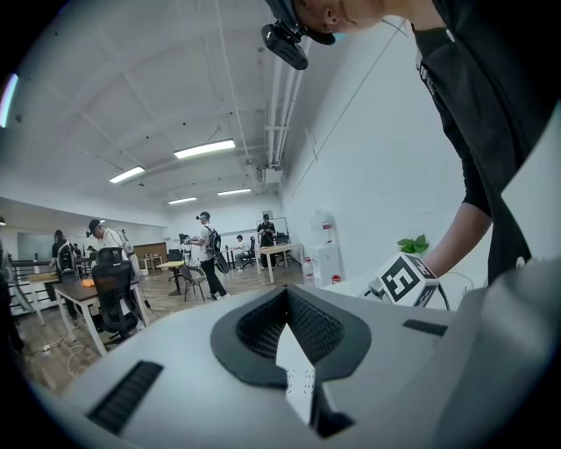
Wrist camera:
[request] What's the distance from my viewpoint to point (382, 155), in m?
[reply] 0.779
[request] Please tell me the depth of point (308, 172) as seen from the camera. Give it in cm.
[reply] 224.3
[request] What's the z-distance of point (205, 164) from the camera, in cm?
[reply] 343.2
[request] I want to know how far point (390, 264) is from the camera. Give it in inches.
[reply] 6.7
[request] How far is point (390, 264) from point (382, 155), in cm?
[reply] 100.5
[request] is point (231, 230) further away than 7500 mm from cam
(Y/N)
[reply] N
